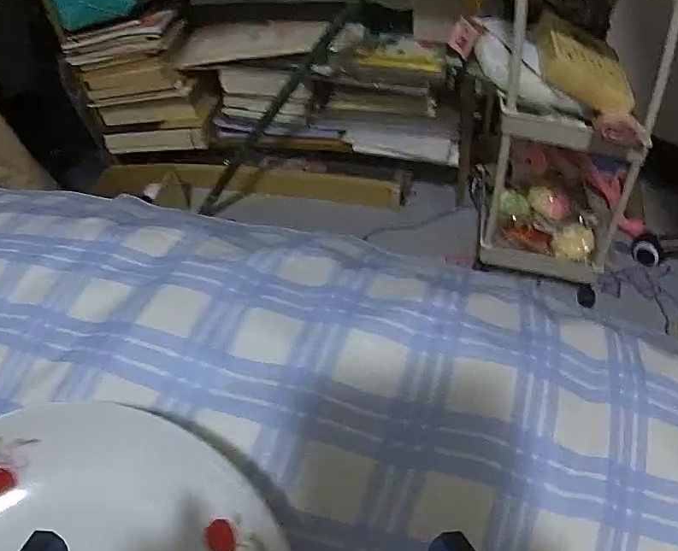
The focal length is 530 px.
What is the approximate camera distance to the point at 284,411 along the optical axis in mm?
218

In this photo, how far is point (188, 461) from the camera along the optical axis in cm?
18.3

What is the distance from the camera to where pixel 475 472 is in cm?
19.5

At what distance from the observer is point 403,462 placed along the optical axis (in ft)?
0.656

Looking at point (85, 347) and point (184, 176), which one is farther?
point (184, 176)

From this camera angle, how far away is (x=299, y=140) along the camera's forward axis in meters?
0.910

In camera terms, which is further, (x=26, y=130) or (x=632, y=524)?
(x=26, y=130)

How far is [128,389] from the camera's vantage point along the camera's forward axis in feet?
0.732

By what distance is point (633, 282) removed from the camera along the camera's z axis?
816mm

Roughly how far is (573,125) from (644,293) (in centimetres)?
37.5

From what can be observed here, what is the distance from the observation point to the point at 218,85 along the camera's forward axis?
907 mm

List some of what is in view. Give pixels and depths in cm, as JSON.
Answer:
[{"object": "white trolley", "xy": [575, 113], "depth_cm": 58.8}]

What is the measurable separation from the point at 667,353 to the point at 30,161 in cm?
103.7

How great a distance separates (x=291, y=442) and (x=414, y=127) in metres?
0.757

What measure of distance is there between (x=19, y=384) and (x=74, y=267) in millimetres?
82

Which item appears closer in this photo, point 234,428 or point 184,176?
point 234,428

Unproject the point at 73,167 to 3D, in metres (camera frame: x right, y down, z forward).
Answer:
(-0.550, -0.256, 1.017)

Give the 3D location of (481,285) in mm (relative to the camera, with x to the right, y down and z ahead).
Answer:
(81, 3, 292)
